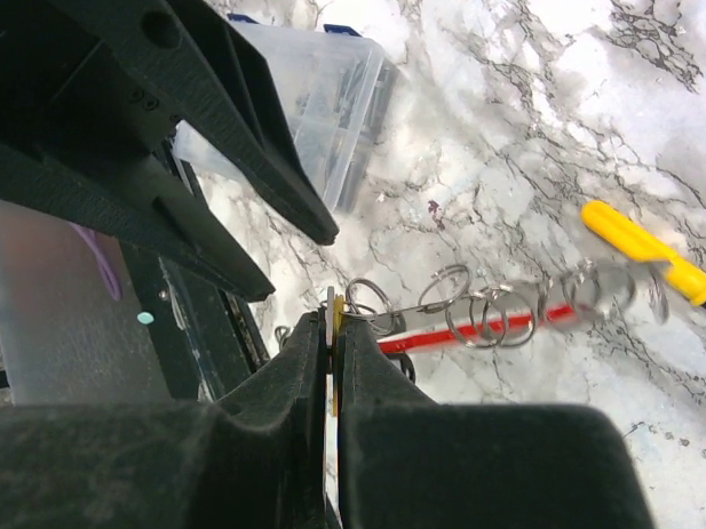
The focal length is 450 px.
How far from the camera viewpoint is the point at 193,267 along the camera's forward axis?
0.150 metres

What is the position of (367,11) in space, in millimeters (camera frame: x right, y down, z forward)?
(13, -212, 374)

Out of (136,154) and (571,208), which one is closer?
(136,154)

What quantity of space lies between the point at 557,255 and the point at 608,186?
0.170 feet

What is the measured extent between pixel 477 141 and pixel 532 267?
99 mm

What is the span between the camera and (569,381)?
0.286m

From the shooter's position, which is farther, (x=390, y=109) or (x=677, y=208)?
(x=390, y=109)

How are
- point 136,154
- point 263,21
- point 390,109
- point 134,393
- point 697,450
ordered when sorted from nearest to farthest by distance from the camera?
1. point 136,154
2. point 697,450
3. point 390,109
4. point 263,21
5. point 134,393

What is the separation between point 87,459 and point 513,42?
1.149ft

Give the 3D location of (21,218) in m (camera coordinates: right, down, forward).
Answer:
(-0.535, -0.074, 0.721)

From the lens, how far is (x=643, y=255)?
252 millimetres

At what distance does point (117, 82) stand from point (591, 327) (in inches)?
11.08

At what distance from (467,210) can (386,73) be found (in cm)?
13.1

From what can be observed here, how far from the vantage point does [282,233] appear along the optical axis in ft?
1.378

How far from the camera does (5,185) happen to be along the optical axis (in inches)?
4.74

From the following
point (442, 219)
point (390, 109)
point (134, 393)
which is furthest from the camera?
point (134, 393)

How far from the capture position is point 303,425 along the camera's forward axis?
7.7cm

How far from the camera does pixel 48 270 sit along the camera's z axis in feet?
2.186

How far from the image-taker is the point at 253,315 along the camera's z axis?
439mm

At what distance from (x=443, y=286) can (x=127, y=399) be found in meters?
0.432

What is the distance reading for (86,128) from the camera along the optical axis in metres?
0.150

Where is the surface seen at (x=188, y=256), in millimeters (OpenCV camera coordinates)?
(-54, -3, 147)

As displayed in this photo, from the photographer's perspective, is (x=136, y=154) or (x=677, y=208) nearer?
(x=136, y=154)
